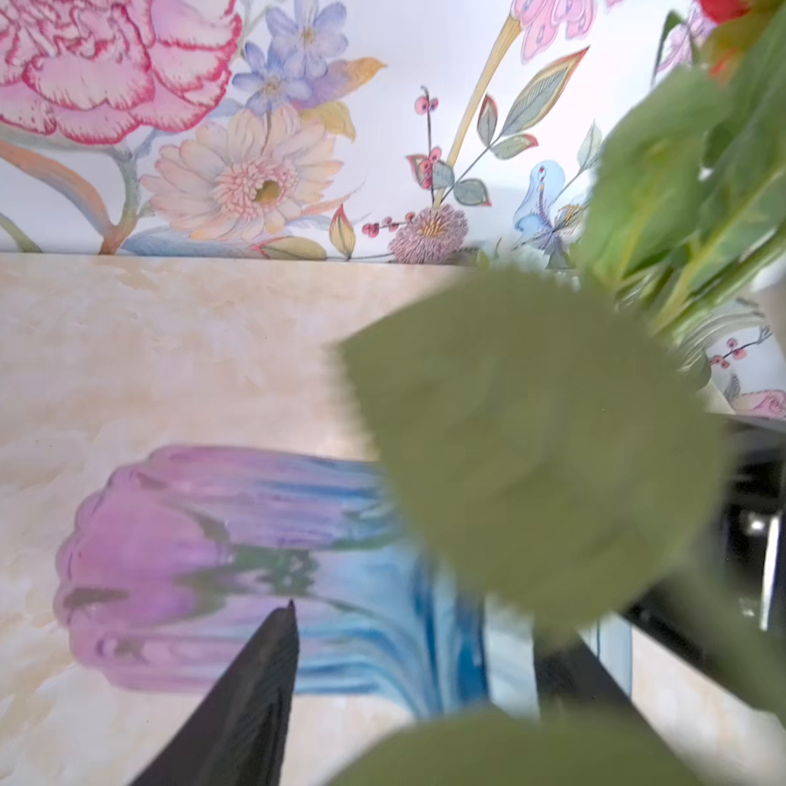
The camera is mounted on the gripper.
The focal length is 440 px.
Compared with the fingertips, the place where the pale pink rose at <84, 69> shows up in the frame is higher.
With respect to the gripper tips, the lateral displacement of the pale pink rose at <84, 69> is 18.1 cm left.
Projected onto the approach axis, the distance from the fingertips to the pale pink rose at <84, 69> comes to 22.4 cm.
